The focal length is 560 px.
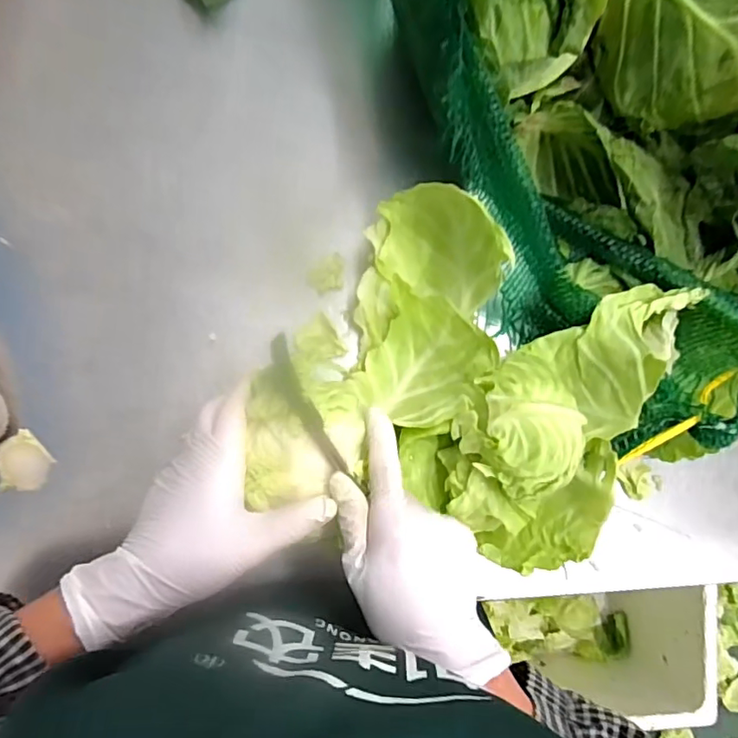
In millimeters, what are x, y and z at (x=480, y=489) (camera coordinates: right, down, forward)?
(79, 87, 395)

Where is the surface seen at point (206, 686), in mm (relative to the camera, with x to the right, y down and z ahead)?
(-64, 125, 208)

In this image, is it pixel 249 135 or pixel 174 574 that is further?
pixel 249 135

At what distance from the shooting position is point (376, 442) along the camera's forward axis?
1.108 ft

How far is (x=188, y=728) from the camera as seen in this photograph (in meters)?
0.18

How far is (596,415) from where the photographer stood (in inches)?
16.36

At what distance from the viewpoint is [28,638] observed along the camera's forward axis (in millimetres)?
254

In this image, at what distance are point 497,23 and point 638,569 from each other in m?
0.41

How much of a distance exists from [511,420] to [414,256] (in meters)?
0.15

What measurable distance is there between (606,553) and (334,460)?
0.877 ft

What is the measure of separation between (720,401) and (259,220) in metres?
0.38

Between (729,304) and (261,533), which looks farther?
(729,304)

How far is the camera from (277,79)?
0.47m

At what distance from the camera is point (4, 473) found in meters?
0.39

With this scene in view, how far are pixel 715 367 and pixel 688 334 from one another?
0.04 metres

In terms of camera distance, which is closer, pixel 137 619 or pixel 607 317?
pixel 137 619

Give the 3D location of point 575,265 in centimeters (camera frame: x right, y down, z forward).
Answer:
(16.4, -8.0, 46.1)

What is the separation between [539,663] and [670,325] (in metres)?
0.97

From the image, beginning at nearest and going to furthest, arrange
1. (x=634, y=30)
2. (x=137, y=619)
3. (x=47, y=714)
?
(x=47, y=714), (x=137, y=619), (x=634, y=30)

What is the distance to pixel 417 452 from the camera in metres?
0.41

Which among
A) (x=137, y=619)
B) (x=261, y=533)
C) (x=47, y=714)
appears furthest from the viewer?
(x=261, y=533)

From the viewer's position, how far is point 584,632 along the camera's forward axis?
3.875 feet

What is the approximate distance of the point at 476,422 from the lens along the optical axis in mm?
396
